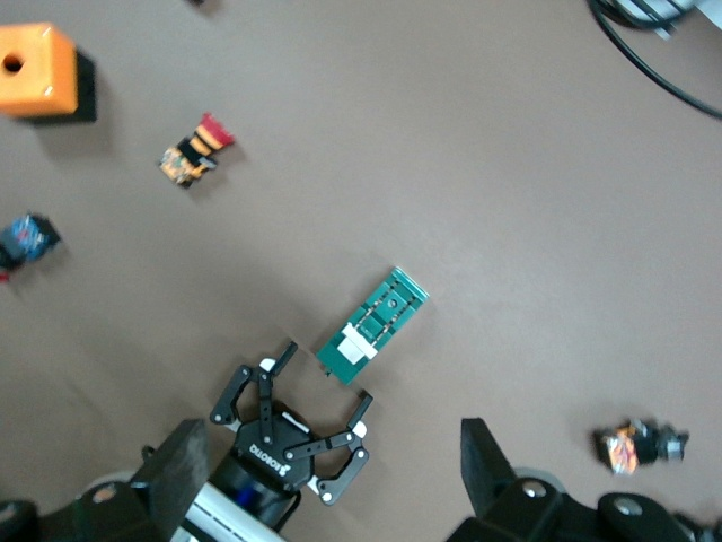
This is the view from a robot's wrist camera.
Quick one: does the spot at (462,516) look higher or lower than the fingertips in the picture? lower
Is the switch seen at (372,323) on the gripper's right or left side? right
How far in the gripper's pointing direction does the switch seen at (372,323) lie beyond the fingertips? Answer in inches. 10.2
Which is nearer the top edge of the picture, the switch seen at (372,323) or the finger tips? the switch seen at (372,323)
